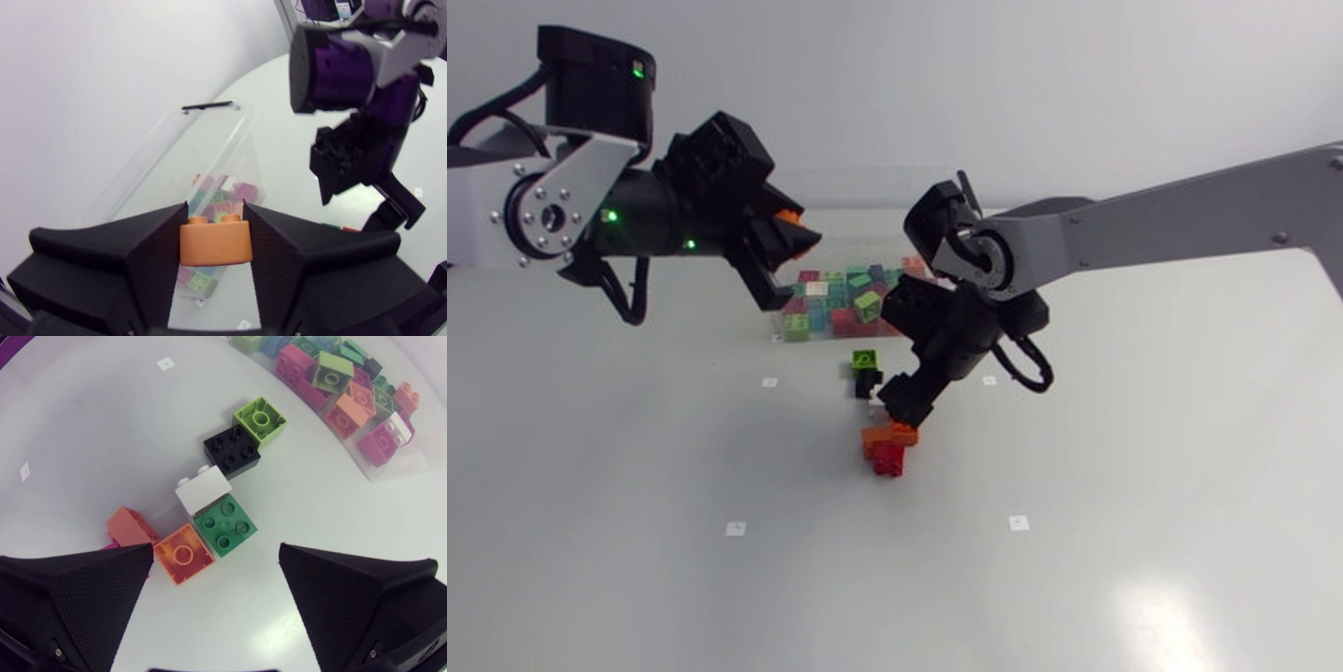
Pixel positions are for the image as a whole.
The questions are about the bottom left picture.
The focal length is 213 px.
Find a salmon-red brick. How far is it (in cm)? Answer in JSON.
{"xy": [131, 526], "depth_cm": 12.8}
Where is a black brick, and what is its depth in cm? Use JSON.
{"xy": [232, 448], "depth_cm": 15.3}
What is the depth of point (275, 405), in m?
0.184
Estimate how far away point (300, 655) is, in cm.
13.8
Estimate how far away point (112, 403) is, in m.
0.181
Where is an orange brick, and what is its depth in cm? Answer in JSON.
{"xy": [182, 553], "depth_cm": 13.8}
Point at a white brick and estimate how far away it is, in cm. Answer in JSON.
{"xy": [204, 487], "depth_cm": 13.4}
